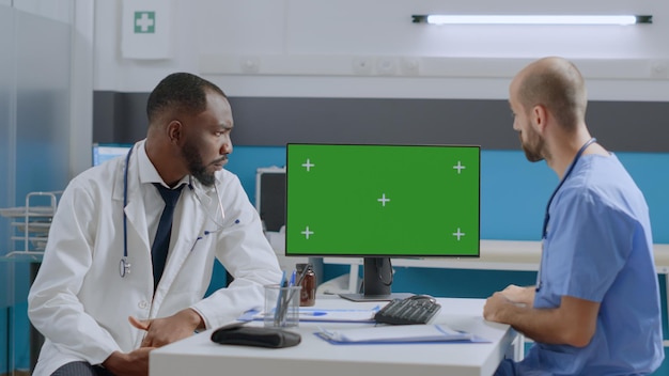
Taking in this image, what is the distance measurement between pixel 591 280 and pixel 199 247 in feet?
3.42

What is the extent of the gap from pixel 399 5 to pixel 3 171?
2.02 metres

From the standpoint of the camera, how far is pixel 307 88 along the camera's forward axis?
4.80m

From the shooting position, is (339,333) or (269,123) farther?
(269,123)

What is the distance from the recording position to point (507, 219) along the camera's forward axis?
4617 mm

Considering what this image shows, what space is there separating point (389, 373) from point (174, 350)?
39cm

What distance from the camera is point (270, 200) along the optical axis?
4.51m

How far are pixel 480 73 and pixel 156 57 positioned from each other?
1610 millimetres

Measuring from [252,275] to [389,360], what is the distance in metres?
0.91

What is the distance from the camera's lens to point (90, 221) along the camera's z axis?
7.67 ft

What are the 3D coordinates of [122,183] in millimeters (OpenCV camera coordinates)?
(-533, -12, 2424)

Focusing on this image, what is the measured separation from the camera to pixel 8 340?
4309mm

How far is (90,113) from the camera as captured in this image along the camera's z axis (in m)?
4.97

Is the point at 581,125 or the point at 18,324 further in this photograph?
the point at 18,324

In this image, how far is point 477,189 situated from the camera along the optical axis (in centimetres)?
274

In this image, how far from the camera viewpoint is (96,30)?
4.95m

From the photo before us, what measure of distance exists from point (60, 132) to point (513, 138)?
88.8 inches

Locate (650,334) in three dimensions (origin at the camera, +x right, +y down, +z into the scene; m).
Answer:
(0.64, 0.30, 1.96)

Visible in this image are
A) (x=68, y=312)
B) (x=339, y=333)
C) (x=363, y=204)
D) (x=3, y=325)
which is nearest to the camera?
(x=339, y=333)

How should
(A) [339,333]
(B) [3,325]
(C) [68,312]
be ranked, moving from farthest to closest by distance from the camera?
(B) [3,325], (C) [68,312], (A) [339,333]

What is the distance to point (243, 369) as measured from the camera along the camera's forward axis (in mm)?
1673

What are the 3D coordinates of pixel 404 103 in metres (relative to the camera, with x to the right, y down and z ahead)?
(0.34, -0.41, 4.71)
